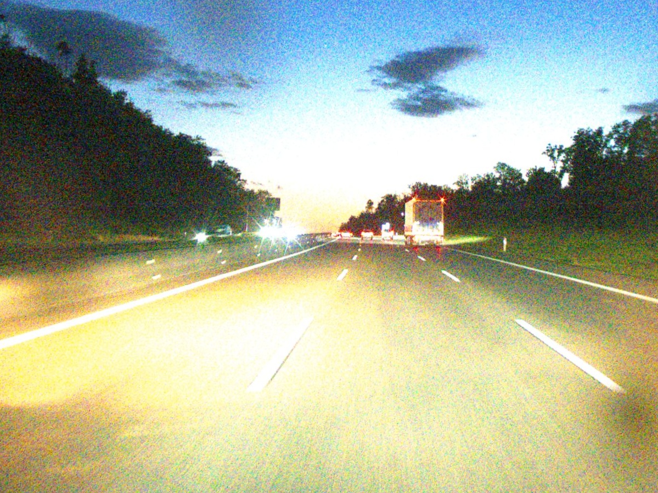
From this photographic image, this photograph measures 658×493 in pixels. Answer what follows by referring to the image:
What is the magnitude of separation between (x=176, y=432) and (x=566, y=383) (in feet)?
12.7

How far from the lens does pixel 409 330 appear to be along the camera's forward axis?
12573 millimetres

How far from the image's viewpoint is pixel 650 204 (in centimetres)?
4996

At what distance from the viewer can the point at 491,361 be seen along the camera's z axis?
9746 mm

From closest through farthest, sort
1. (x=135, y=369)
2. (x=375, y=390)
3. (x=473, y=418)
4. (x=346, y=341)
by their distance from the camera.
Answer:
1. (x=473, y=418)
2. (x=375, y=390)
3. (x=135, y=369)
4. (x=346, y=341)

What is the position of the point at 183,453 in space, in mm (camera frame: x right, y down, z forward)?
(-936, 1281, 5882)

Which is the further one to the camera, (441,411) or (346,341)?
(346,341)

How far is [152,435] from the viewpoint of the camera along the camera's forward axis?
6.44m

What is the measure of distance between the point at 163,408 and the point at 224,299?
34.2 ft

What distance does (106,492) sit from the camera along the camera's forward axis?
16.7 feet

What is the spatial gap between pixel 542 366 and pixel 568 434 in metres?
3.16

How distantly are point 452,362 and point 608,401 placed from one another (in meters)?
2.42

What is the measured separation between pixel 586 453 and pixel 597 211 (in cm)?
5952

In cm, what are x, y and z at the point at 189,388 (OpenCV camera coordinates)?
(-125, 123, 819)

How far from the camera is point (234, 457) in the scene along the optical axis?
584 centimetres

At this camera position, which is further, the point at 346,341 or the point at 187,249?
the point at 187,249

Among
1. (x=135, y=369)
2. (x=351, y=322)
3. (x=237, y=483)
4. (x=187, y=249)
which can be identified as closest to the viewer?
(x=237, y=483)

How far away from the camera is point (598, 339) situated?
1146 cm

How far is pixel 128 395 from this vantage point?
26.0ft

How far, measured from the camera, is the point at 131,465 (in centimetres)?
564

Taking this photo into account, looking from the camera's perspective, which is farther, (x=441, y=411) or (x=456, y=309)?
(x=456, y=309)

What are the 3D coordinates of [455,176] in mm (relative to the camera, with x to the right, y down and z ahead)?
(10591, -5542, 73310)

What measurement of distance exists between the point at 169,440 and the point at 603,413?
335 centimetres
